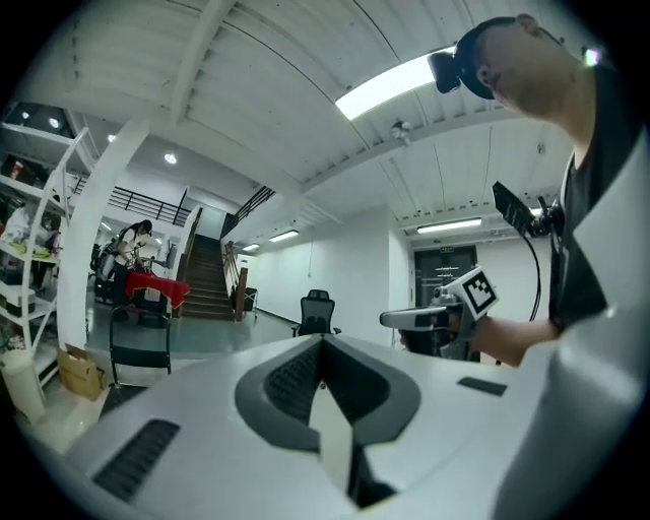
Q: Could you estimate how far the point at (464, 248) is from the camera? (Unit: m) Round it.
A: 3.56
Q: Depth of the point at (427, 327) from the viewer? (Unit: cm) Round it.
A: 19
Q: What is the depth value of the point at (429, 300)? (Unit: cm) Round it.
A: 398
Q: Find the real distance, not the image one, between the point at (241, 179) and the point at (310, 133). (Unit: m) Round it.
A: 6.27
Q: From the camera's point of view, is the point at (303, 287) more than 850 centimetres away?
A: No.
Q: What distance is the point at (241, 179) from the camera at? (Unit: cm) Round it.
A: 608
